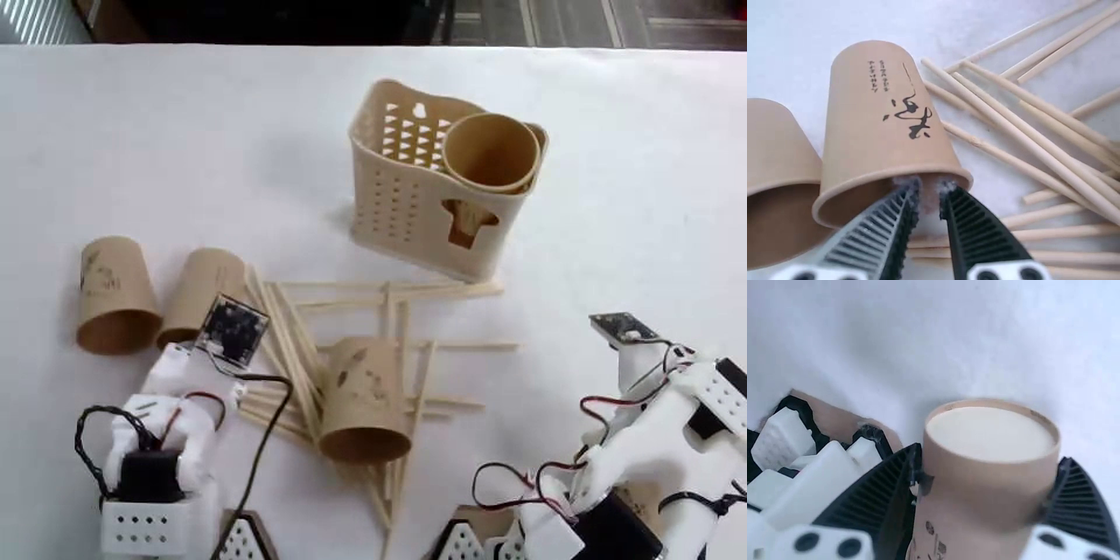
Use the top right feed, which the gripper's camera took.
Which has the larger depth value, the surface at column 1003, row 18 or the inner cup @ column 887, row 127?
surface at column 1003, row 18

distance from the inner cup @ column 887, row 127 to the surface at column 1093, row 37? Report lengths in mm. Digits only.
120

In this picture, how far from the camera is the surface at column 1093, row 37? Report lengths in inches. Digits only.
5.5

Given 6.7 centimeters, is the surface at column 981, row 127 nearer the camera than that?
no

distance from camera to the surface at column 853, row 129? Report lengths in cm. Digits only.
10.5

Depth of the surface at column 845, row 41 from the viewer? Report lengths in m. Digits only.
0.188

